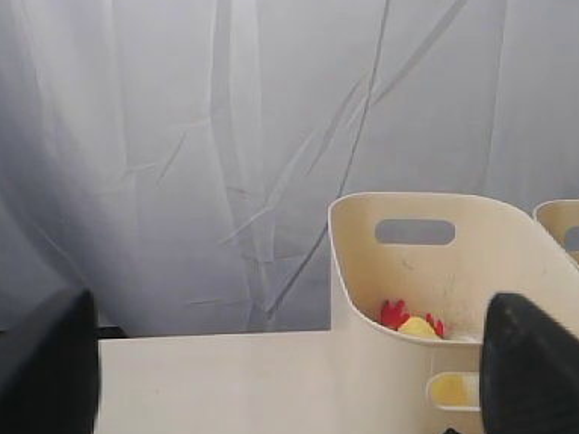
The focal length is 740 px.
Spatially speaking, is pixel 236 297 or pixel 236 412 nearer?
pixel 236 412

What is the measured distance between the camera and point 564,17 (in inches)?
30.78

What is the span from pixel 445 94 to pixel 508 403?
728mm

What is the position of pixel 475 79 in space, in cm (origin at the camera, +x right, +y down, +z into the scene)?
(20.3, -15.0, 80.3)

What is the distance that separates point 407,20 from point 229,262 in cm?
34.9

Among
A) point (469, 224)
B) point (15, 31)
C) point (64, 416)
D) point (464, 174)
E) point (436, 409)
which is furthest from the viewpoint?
point (464, 174)

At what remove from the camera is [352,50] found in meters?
0.775

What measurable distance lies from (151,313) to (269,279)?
0.512 ft

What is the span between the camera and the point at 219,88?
789 mm

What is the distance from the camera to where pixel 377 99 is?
802 mm

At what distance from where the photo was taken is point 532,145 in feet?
2.772

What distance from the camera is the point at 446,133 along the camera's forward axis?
2.715 feet

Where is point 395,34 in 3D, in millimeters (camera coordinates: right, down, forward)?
(112, -192, 771)

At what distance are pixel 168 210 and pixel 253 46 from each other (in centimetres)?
22.1

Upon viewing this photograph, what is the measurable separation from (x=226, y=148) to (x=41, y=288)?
13.51 inches

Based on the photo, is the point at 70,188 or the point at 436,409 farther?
the point at 70,188

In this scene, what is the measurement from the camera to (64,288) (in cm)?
98.7

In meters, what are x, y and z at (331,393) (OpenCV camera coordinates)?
(0.036, 0.151, 0.662)

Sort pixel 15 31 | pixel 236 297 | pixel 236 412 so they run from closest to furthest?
pixel 236 412 → pixel 15 31 → pixel 236 297

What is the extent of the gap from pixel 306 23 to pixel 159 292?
0.374 m

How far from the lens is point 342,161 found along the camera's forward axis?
0.832 meters

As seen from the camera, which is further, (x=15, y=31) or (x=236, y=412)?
(x=15, y=31)

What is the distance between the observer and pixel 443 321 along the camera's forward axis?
735mm
